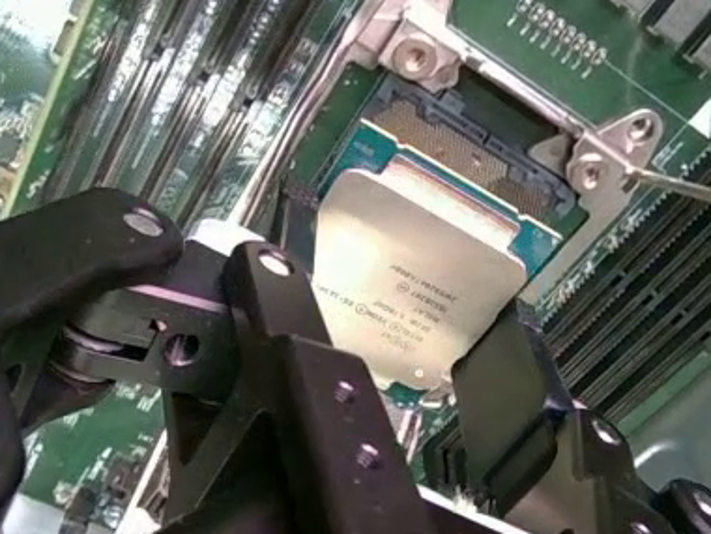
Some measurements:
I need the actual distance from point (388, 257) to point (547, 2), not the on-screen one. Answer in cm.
5.9 centimetres
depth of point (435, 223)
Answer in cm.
14.2 centimetres
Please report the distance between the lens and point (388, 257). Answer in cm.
14.6 centimetres
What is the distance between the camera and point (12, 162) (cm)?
16.8 centimetres
